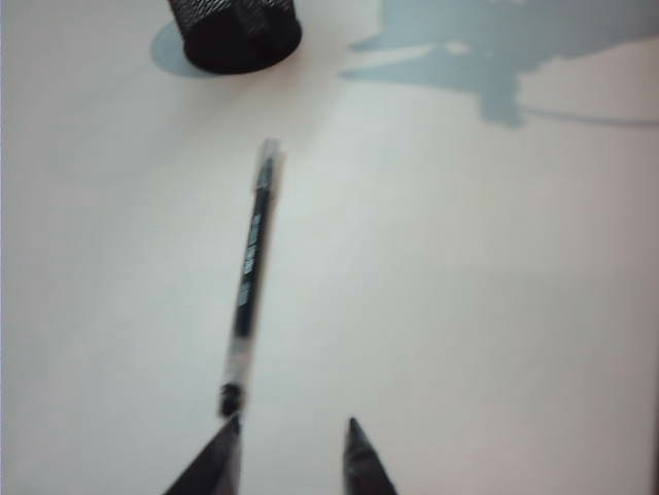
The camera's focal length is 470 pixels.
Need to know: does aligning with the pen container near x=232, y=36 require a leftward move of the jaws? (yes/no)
Yes
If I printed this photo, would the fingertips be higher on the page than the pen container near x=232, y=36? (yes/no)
No
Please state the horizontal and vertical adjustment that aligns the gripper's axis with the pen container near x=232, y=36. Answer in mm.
Left by 61 mm; up by 52 mm
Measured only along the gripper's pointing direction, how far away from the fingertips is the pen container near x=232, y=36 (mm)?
263 mm
